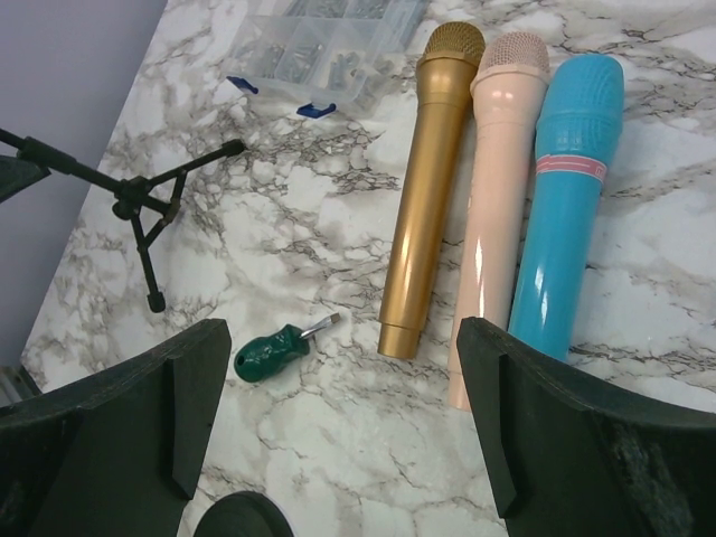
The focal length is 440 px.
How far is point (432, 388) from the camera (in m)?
0.29
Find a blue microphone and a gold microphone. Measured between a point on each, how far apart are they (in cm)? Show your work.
Blue microphone: at (580, 118), depth ~ 23.4 cm
Gold microphone: at (449, 64), depth ~ 29.2 cm
Difference across the image ~ 8.1 cm
Depth difference = 29.2 - 23.4 = 5.8 cm
Straight-line distance = sqrt(difference across the image**2 + depth difference**2) = sqrt(8.1**2 + 5.8**2) = 10.0 cm
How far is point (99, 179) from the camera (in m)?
0.44
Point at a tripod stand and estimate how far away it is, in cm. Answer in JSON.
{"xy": [132, 192], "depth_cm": 45.6}
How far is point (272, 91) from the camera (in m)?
0.44
